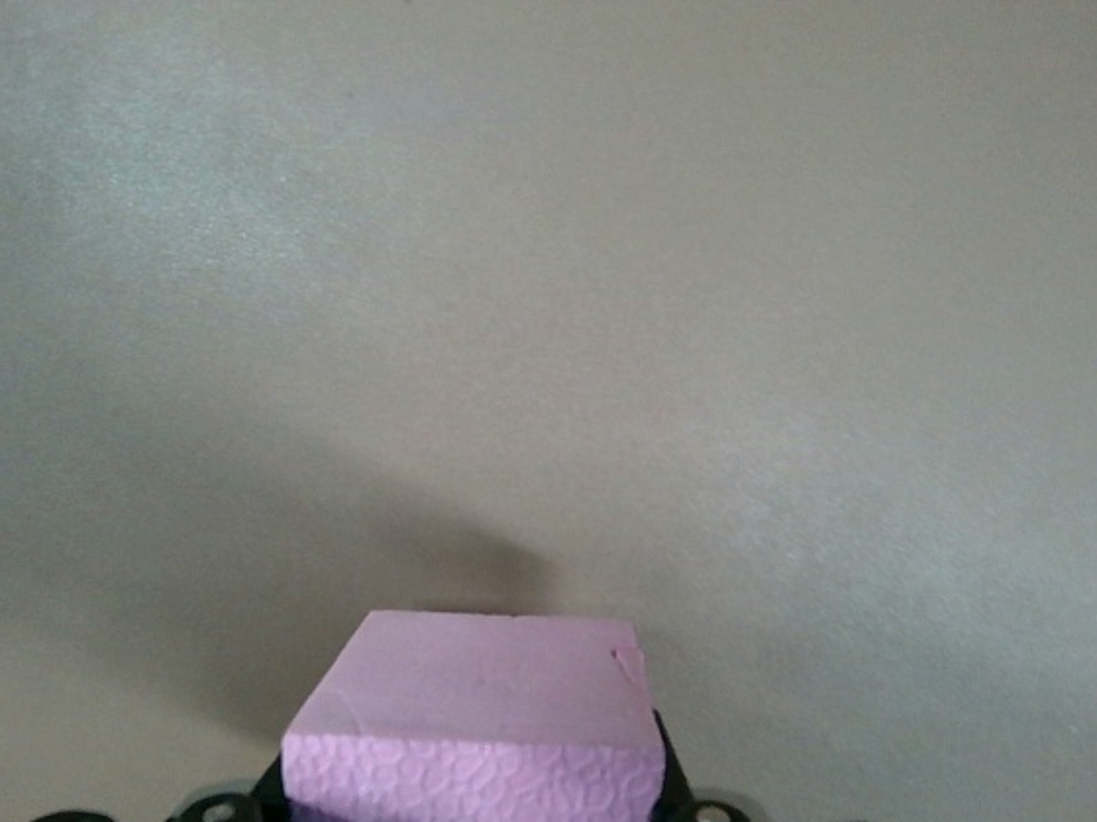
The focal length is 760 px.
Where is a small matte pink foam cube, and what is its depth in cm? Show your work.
Position in the image: (473, 756)
Opposite edges: (285, 775), (662, 775)
Apparent span = 662 - 285 = 377 px
Physical span ~ 5.8 cm
Distance from the camera = focal length * physical span / apparent span = 760 * 5.8 / 377 = 11.7 cm
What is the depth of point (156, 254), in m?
0.193
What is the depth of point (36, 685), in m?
0.206
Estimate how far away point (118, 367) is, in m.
0.196
